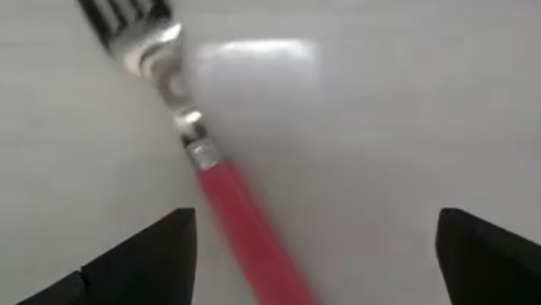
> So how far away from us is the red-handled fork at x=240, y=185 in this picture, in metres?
Depth: 0.184 metres.
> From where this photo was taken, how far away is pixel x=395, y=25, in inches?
Approximately 7.5 inches.
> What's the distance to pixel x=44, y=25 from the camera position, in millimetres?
Approximately 178 millimetres.
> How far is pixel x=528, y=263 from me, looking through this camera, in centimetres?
The depth is 7.7 centimetres.
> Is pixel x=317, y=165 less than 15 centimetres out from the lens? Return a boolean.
False
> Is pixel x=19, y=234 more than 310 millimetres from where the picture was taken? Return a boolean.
False
